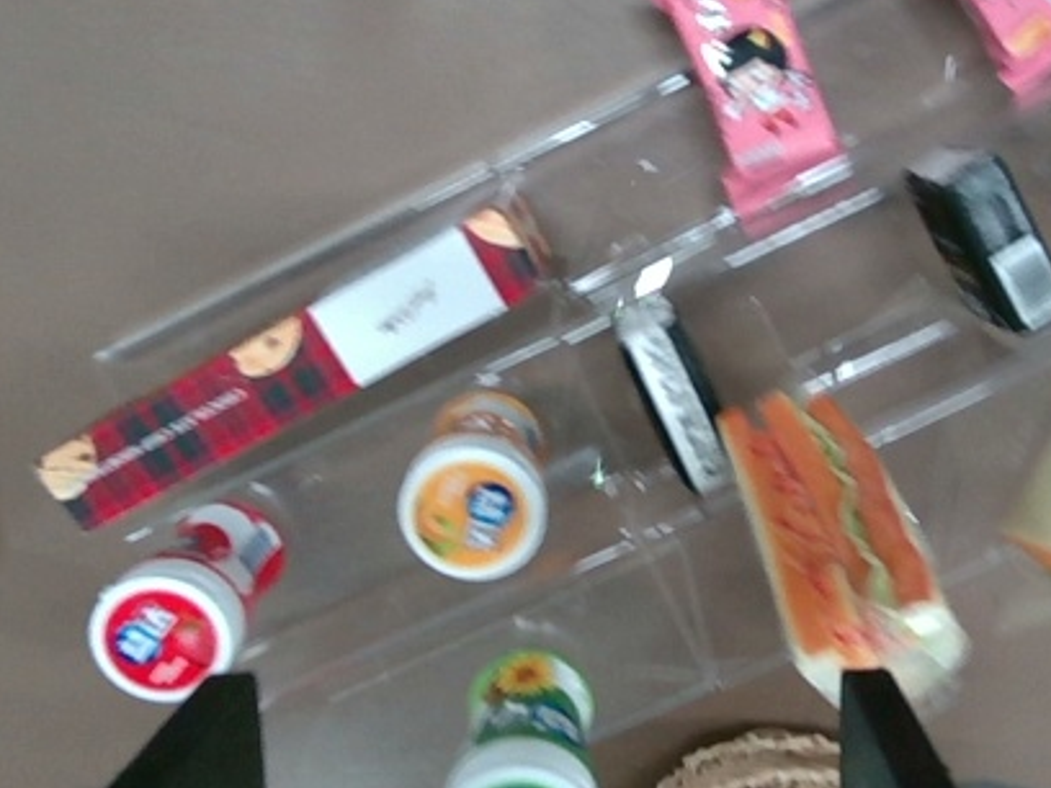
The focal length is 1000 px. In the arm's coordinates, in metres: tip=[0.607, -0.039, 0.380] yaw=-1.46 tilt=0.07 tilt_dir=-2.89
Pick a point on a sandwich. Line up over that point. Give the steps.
Sandwich: at (843, 549)
Going straight down, the gripper lands at: (598, 294)
Offset right in the picture ≈ 0.082 m
Offset up in the picture ≈ -0.051 m
Picture right, in the arm's axes = (cos(yaw), sin(yaw)) = (cos(-1.46), sin(-1.46)) = (0.111, -0.994)
Picture up, in the arm's axes = (-sin(yaw), cos(yaw)) = (0.994, 0.111)
Move = offset right * picture right + offset up * picture up = 0.082 * (0.111, -0.994) + (-0.051) * (0.994, 0.111) = (-0.042, -0.087) m
New position = tip + move = (0.607, -0.039) + (-0.042, -0.087) = (0.565, -0.126) m
Length of the move = sqrt((-0.042)^2 + (-0.087)^2) = 0.097 m
Already lined up (within 0.02 m)? 0.097 >= 0.02, so no
